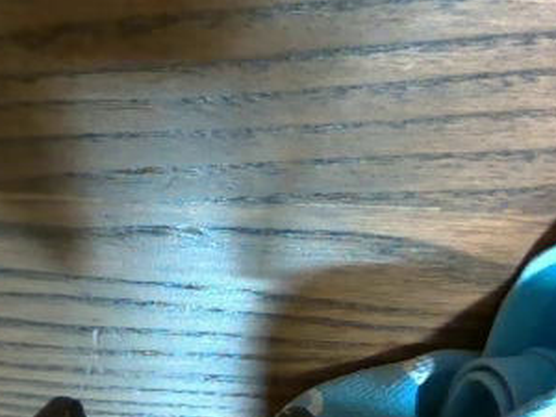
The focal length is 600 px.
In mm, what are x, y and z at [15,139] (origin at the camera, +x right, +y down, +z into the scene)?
(-42, -11, 92)

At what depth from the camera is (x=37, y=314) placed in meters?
0.110

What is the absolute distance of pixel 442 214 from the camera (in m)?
0.109

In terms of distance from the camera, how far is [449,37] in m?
0.093

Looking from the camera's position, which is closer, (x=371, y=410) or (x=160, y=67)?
(x=160, y=67)

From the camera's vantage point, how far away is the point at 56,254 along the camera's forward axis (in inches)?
4.07

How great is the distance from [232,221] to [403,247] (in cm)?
3.1

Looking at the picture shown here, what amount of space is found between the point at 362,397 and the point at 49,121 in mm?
79

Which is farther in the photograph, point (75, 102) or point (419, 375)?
point (419, 375)

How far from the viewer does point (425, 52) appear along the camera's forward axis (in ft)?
0.308

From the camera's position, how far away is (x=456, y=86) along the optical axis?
0.319 ft

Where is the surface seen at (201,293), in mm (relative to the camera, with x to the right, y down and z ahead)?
(-15, 16, 112)

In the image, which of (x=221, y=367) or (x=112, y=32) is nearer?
(x=112, y=32)

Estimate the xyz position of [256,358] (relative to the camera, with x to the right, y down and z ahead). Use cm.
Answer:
(-0.5, 3.0, 12.2)

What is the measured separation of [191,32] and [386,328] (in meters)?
0.069

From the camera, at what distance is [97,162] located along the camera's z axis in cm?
9.5

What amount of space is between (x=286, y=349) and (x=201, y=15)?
6.7 cm

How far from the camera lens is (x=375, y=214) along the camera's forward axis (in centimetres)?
10.7

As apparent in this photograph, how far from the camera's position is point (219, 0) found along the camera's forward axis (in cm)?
8.6

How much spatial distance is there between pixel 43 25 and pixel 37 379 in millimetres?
73

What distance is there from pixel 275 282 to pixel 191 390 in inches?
1.26
